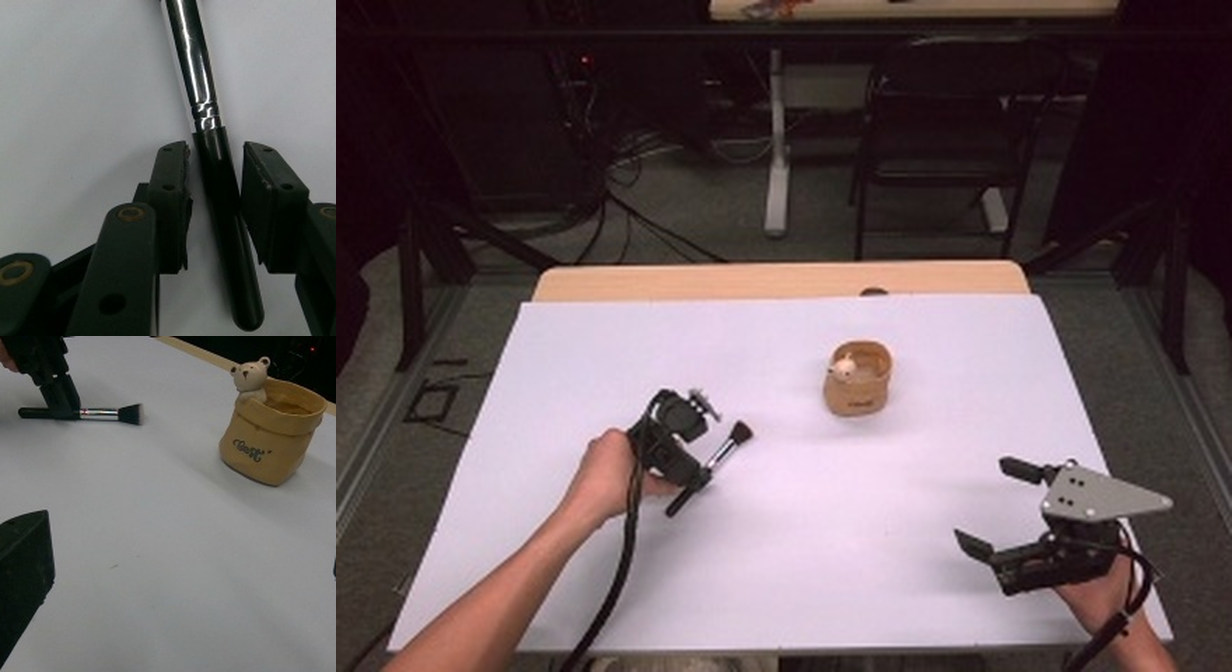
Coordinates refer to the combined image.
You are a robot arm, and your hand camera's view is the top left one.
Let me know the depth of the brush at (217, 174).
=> 3.7 in.
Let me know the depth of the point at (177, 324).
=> 4.6 in.
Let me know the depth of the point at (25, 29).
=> 4.5 in.
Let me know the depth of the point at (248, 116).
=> 4.4 in.
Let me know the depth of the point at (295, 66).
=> 4.3 in.
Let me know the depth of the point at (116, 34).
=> 4.4 in.
